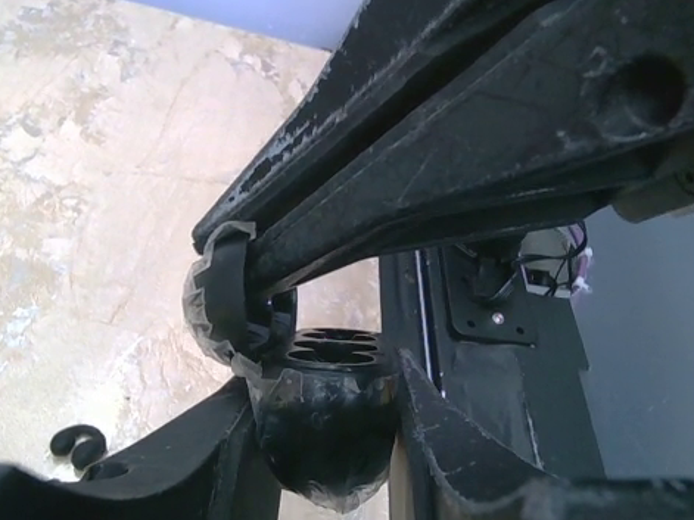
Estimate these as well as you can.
Operator: Give me the depth of the surface at (684, 467). (Unit: inches)
Robot: Roughly 15.6 inches
Operator: checking depth order, the surface at (504, 277) or the surface at (187, 508) nearer the camera?
Robot: The surface at (187, 508)
Operator: Let me know the depth of the surface at (15, 124). (Unit: inches)
Robot: Roughly 17.1 inches
